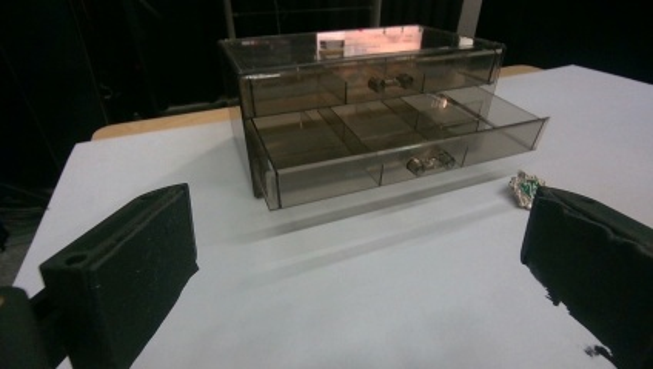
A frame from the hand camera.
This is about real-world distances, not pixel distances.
The distance of the point at (493, 29) from the point at (264, 105) is about 164.1 cm.
The point at (136, 262) and the point at (606, 123) sit about 51.8 cm from each other.
The point at (419, 189) and the point at (493, 29) differ in depth, and the closer of them is the point at (419, 189).
Depth-wise, of the point at (299, 172) and the point at (359, 83), the nearer is the point at (299, 172).
From the viewpoint of this photo, the point at (606, 123) is 40.6 cm away.
For the point at (136, 262) versus the point at (264, 105), closer to the camera is the point at (136, 262).
